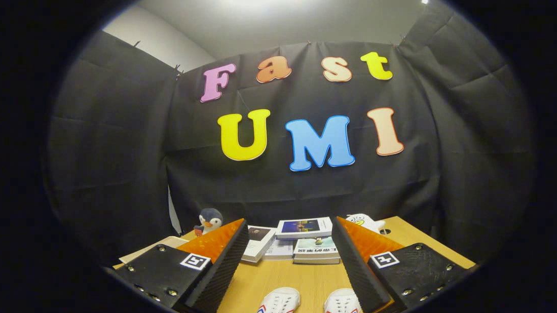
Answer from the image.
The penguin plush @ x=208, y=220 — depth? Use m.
0.584
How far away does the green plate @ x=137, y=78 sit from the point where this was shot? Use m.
No green plate in view.
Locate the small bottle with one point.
No small bottle in view.
